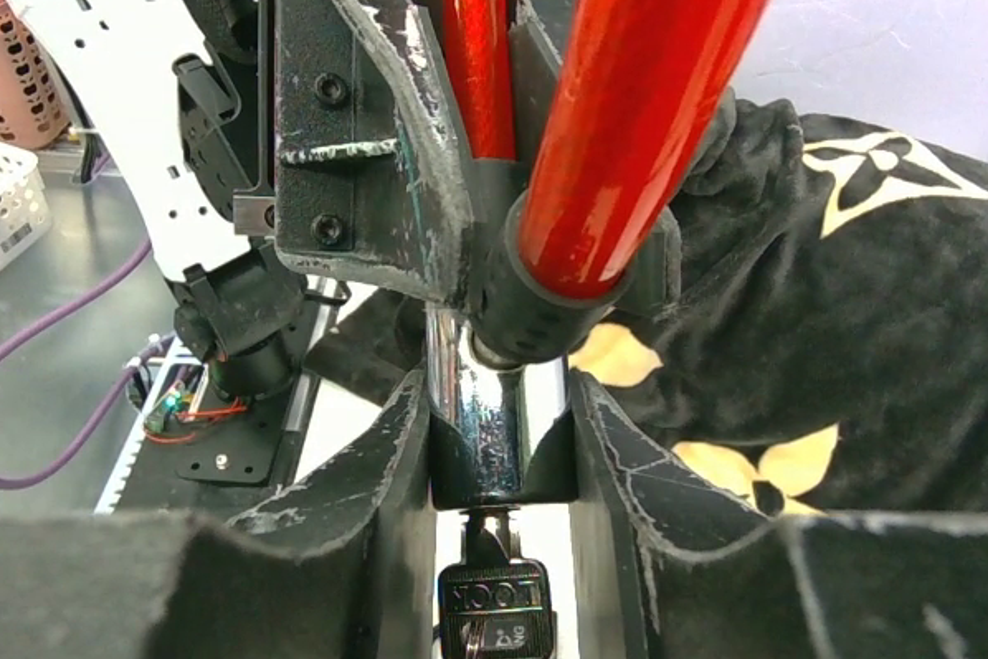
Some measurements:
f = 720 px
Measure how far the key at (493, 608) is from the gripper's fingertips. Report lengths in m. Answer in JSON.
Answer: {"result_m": 0.049}
